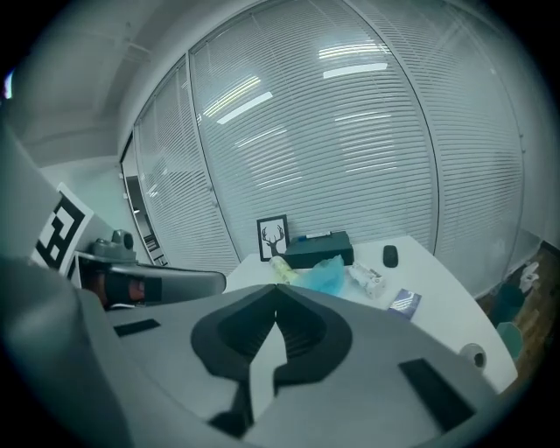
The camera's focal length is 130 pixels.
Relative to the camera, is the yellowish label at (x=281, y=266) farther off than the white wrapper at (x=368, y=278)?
yes
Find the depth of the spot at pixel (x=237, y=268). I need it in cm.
Around 59.6 cm.
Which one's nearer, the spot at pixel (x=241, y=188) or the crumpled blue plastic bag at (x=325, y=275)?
The crumpled blue plastic bag at (x=325, y=275) is nearer the lens.
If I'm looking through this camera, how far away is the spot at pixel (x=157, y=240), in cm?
That's 112.2 cm.
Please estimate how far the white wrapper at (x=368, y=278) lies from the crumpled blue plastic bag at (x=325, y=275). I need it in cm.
11.2 cm
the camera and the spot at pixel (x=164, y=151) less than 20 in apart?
no
